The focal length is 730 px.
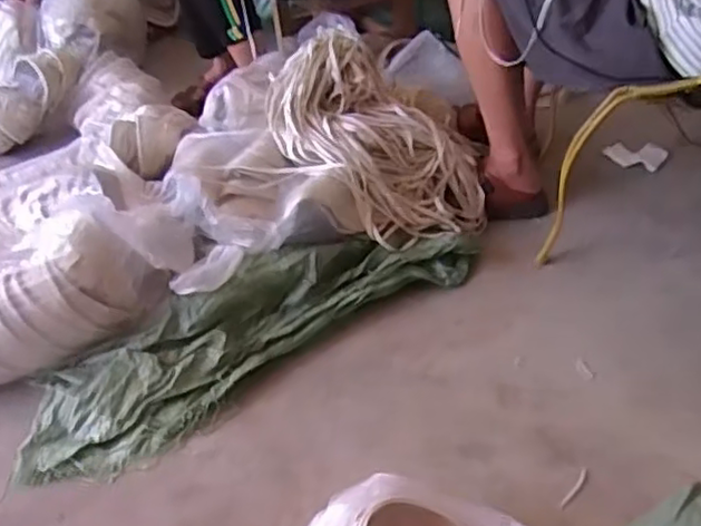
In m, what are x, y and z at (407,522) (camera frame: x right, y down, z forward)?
(0.069, 0.308, 0.844)

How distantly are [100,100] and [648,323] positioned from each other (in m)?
1.361

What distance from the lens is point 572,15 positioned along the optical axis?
3.609 ft

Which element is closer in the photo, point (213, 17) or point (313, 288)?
point (313, 288)

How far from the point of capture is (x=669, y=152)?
158.7 cm

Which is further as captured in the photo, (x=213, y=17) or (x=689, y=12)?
(x=213, y=17)

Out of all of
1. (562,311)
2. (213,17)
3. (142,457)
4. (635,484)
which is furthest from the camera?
(213,17)

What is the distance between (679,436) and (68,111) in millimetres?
1631

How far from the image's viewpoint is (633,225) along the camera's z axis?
1.405 meters

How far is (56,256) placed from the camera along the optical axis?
3.597 ft

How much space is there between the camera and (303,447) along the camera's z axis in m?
1.020

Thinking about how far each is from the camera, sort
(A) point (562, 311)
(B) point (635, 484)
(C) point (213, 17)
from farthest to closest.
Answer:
1. (C) point (213, 17)
2. (A) point (562, 311)
3. (B) point (635, 484)

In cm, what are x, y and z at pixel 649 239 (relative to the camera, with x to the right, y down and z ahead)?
(57.3, -4.5, 136.8)

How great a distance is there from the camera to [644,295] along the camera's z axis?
4.053 ft

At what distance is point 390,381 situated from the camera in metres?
1.110

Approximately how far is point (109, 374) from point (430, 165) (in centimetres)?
67.2

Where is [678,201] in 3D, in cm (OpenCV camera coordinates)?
(66.8, -12.5, 145.5)

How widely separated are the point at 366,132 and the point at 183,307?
17.60 inches

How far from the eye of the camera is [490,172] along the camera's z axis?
4.643 feet

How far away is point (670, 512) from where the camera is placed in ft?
2.720

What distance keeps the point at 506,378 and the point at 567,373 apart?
94 millimetres

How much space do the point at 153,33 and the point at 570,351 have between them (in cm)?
180.7

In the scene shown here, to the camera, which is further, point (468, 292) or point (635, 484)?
point (468, 292)
